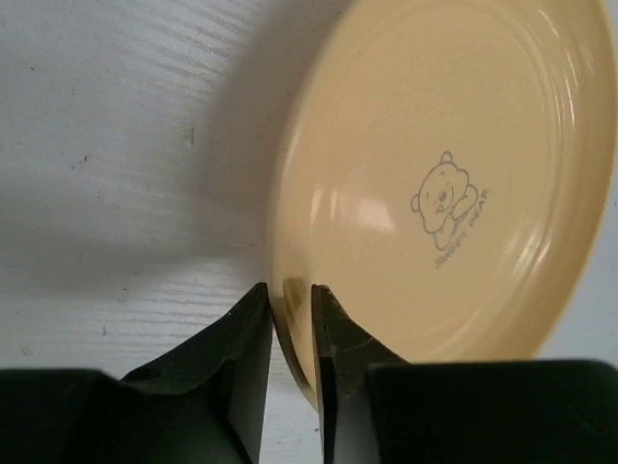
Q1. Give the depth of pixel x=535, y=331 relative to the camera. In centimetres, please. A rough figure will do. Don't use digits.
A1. Twenty-two centimetres.

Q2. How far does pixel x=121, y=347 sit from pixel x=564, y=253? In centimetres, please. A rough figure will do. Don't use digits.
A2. Twenty-two centimetres.

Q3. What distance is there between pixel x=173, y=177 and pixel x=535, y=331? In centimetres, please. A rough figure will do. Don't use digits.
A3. Nineteen centimetres.

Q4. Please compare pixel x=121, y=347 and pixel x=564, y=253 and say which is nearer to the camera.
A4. Pixel x=121, y=347.

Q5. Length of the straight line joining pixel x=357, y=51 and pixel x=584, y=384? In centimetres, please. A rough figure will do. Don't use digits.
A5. Fourteen centimetres.

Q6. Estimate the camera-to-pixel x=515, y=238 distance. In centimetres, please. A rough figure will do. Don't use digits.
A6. Twenty-one centimetres.

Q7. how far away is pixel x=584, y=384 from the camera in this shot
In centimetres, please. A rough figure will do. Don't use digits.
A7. Three centimetres.

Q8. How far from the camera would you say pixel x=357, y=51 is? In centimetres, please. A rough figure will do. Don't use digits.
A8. Fifteen centimetres.

